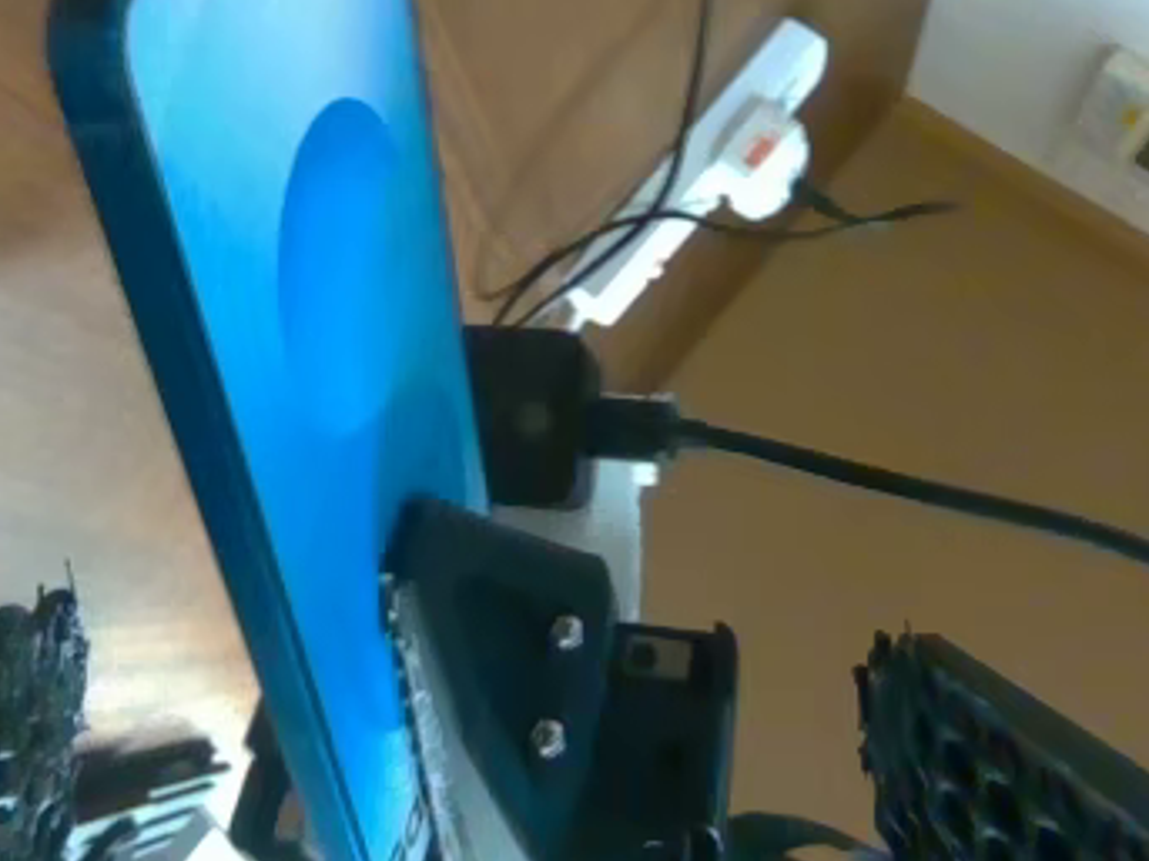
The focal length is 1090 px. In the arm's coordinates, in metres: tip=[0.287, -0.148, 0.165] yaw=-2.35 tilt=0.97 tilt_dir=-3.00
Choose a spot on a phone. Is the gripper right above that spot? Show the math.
Phone: at (229, 25)
Spot straight below the gripper: (156, 390)
Gap right in the image ≈ 0.027 m
Gap up in the image ≈ 0.021 m
Image right, in the arm's axes = (cos(yaw), sin(yaw)) = (cos(-2.35), sin(-2.35)) = (-0.703, -0.711)
Image up, in the arm's axes = (-sin(yaw), cos(yaw)) = (0.711, -0.703)
Move = gap right × image right + gap up × image up = 0.027 × (-0.703, -0.711) + 0.021 × (0.711, -0.703) = (-0.004, -0.034) m
Goal = tip + move = (0.287, -0.148) + (-0.004, -0.034) = (0.283, -0.182) m
Distance to move = √((-0.004)² + (-0.034)²) = 0.034 m
Lined up (within 0.02 m)? 0.034 ≥ 0.02, so no
